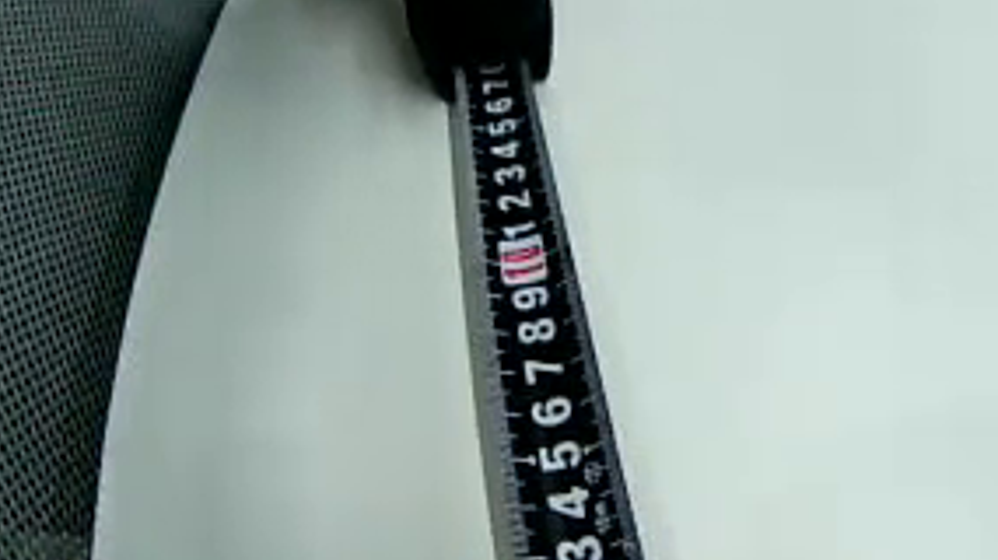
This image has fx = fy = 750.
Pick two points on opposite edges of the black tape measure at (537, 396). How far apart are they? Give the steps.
True size ≈ 2.5 cm
Opposite edges: (483, 410), (598, 382)
Size in the image = sqrt((598 - 483)^2 + (410 - 382)^2) = 118 px
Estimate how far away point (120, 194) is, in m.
0.226
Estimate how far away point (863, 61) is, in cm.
22.5
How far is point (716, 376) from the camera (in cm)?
16.2
